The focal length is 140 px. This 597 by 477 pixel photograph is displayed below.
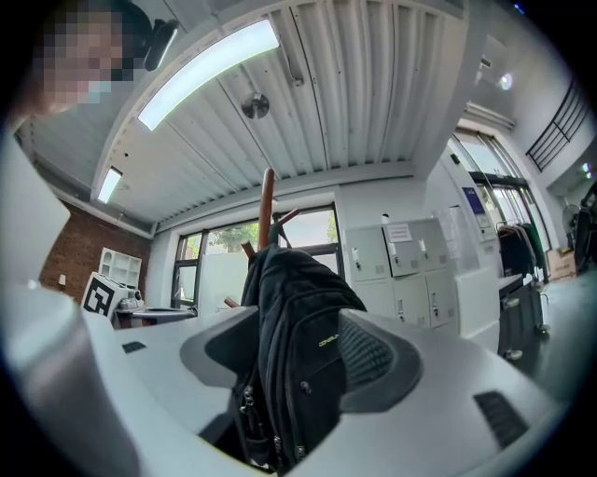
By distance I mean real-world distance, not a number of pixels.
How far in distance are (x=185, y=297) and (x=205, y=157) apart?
281.3 cm

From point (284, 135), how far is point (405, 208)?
1.74 metres

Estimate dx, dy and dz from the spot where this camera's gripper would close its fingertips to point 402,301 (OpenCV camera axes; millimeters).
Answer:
(782, 421, 781)

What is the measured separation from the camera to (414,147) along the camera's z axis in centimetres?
141.6

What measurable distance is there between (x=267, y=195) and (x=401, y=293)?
1.15 meters

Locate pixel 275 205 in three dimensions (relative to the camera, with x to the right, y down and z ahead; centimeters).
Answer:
(-38.3, -51.8, 209.7)

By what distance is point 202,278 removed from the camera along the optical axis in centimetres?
236.2

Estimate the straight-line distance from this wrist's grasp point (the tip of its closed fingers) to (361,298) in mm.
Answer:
1065

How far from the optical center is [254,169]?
5.839 feet

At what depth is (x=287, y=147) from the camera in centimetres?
152.5

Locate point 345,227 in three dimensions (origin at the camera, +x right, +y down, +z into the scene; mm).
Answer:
(552, -142, 1686)

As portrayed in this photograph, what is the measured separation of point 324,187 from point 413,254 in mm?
1405

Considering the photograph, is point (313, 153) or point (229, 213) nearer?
point (313, 153)

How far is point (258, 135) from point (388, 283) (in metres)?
1.92

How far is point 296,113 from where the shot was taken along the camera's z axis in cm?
112.0

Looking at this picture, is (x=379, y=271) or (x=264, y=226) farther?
(x=379, y=271)

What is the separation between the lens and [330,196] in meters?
1.95

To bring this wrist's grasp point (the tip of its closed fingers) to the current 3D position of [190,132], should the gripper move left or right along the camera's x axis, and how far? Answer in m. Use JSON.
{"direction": "left", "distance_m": 1.221}

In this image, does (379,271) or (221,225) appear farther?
(221,225)

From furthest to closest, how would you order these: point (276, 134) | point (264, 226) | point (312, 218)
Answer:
point (312, 218) → point (276, 134) → point (264, 226)

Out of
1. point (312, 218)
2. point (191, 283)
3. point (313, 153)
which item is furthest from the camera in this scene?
point (191, 283)

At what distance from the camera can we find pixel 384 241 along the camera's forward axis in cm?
106.3

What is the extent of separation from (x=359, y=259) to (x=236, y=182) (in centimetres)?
200.6

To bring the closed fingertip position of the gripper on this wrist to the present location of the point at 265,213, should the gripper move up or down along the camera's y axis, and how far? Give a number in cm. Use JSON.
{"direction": "up", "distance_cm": 11.9}

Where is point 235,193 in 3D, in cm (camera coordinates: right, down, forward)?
(-109.8, -77.7, 219.0)

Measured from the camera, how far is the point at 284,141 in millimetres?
1435

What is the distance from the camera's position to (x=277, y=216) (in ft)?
7.45
